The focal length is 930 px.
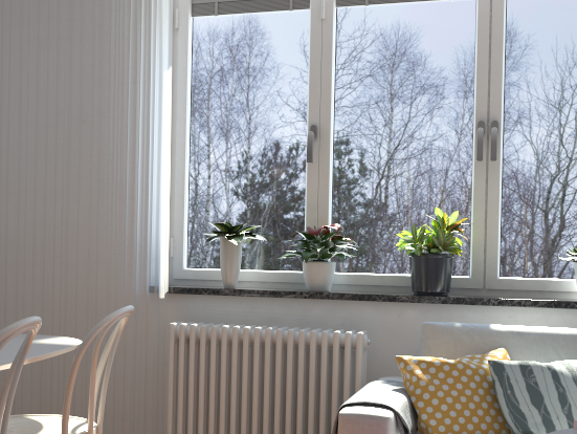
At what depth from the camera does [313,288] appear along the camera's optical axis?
422 cm

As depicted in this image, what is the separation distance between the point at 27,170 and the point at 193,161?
816 mm

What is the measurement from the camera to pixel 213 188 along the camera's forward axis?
4.59 meters

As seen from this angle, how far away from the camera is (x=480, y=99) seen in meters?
4.27

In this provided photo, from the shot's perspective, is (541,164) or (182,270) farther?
(182,270)

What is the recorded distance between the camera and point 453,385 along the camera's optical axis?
338 cm

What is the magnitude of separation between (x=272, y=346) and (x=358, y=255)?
0.66 meters

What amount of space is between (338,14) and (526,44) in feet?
2.82

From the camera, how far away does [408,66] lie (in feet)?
14.4

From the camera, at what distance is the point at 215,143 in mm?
4596

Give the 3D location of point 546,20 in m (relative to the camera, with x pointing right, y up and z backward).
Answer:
(1.12, 0.86, -4.26)

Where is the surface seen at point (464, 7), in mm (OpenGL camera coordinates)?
(787, 941, -4350)

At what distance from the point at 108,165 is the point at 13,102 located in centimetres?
60

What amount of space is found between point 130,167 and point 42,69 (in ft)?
2.22

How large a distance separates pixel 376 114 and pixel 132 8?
1.25m

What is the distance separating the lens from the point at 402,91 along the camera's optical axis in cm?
439

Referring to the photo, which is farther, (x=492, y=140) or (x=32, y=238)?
(x=32, y=238)

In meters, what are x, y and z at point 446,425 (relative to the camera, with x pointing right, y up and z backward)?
(0.55, -0.73, -3.29)

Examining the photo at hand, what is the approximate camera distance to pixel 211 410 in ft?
13.3

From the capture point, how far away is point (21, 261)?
176 inches

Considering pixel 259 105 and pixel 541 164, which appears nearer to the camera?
pixel 541 164
